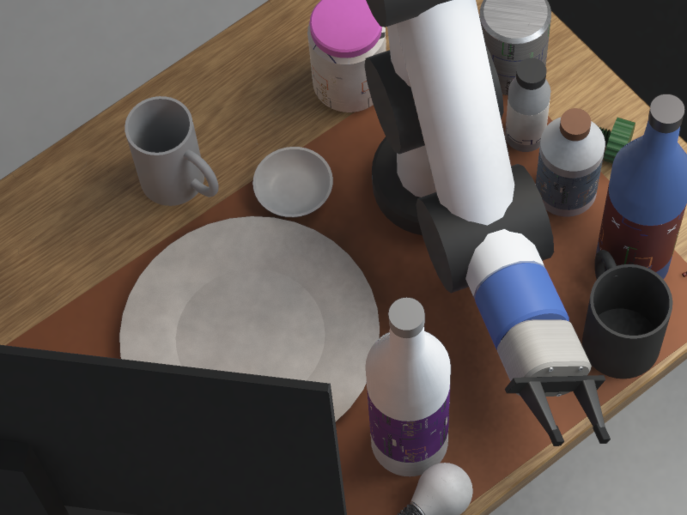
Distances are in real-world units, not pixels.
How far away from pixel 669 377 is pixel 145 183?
3.248 ft

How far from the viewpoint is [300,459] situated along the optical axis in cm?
144.7

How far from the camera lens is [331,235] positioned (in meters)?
1.892

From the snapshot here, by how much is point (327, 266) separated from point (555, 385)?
1.014ft

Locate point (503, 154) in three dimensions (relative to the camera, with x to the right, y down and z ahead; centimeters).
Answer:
(15.0, -9.7, 170.0)

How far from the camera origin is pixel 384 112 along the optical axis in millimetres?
1736

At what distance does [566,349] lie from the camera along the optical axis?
65.48 inches

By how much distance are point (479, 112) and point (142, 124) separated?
1.310 feet

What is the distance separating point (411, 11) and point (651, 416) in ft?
3.721

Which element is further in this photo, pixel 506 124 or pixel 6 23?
pixel 6 23

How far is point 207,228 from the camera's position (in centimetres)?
188.5

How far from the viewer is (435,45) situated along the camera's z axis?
1.605 metres

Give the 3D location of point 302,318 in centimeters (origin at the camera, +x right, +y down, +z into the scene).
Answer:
(-4.2, 6.2, 184.7)

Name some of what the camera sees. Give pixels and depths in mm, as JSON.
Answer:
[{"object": "bottle", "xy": [527, 106], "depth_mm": 1844}]

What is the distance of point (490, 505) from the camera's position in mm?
1758

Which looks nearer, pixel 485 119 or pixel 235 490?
pixel 235 490

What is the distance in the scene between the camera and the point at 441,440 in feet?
5.665
